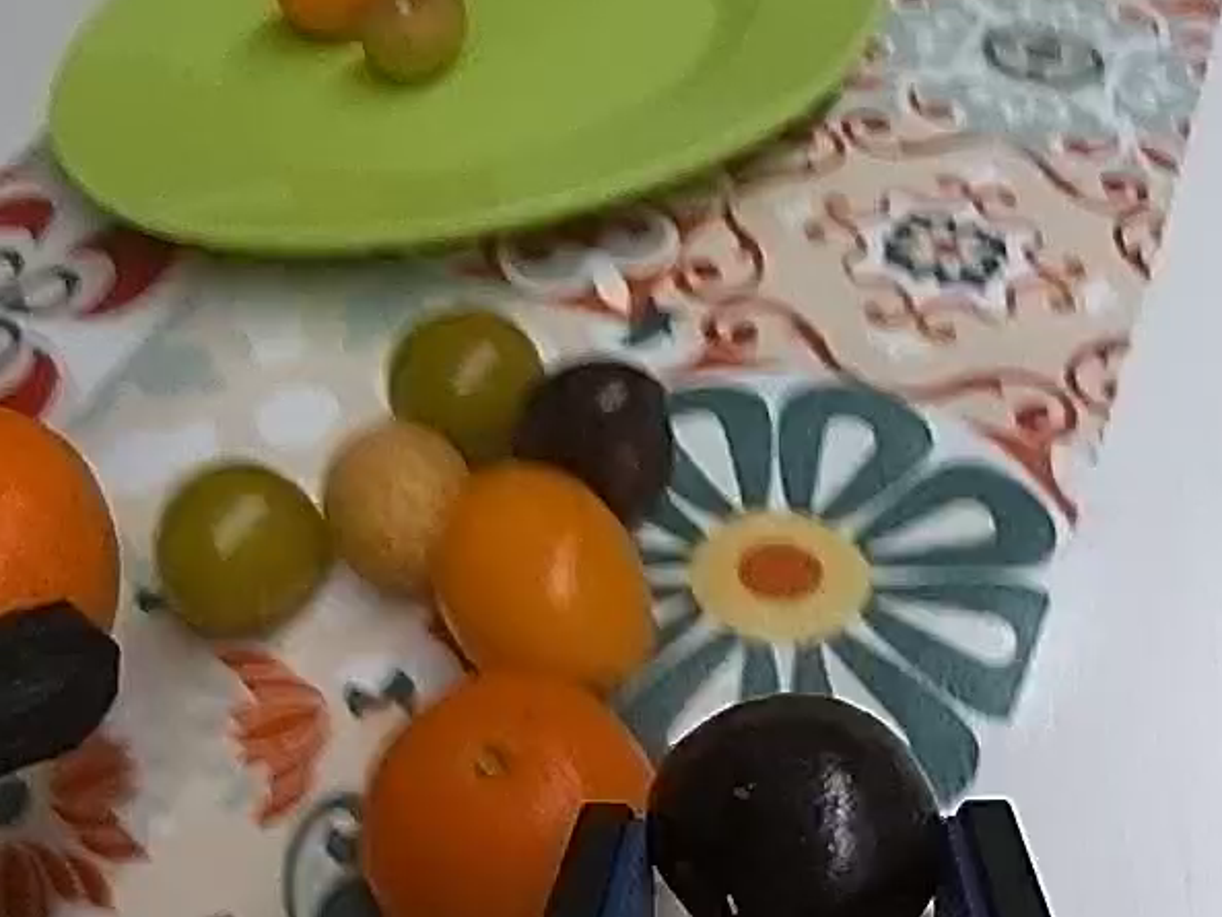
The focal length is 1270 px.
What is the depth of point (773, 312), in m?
0.246
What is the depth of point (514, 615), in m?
0.172
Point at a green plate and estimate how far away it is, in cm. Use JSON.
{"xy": [666, 3], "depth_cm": 31.7}
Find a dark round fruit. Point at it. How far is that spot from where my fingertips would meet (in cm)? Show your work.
Where the fingertips would meet: at (805, 845), depth ≈ 12.9 cm
Dark round fruit: at (792, 821), depth ≈ 11.0 cm
Ahead = object depth - fingertip depth = 11.0 - 12.9 = -1.9 cm
Right of the fingertips ≈ -0.1 cm
Down from the fingertips ≈ -0.8 cm
Straight-line distance = √(ahead² + right² + down²) = √((-1.9)² + (-0.1)² + (-0.8)²) = 2.1 cm
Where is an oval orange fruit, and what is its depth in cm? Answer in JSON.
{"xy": [483, 784], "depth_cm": 14.5}
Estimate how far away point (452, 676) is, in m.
0.192
